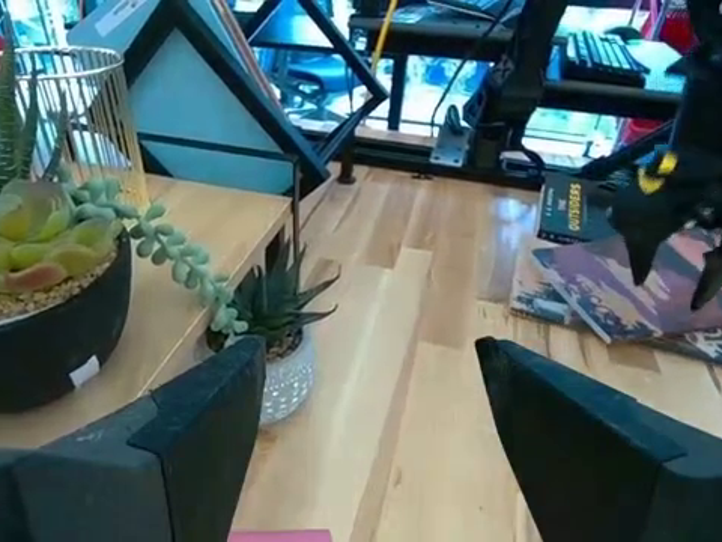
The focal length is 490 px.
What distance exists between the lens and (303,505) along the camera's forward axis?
0.336 metres

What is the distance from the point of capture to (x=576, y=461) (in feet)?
0.244

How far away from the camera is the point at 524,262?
59.5 cm

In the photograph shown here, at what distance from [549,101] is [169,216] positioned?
0.966m

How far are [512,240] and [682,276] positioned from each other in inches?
7.52

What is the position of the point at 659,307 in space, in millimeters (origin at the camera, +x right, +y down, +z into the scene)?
(313, 39, 525)

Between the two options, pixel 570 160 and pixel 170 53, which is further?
pixel 570 160

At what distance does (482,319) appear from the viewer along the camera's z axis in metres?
0.511

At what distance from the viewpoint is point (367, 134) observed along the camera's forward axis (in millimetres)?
895

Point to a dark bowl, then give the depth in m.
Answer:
(14, 365), 0.164 m

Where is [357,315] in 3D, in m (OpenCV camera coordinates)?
(-0.005, 0.046, 0.506)

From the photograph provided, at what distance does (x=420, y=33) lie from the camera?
3.555 feet

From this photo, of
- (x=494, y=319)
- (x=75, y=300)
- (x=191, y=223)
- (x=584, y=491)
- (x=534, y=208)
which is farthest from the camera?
(x=534, y=208)

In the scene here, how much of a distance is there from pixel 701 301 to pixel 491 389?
1.534ft

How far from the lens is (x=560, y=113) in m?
1.079

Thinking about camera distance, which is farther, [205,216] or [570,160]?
[570,160]

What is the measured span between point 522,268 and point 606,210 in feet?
0.661

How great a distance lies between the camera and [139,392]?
207 millimetres
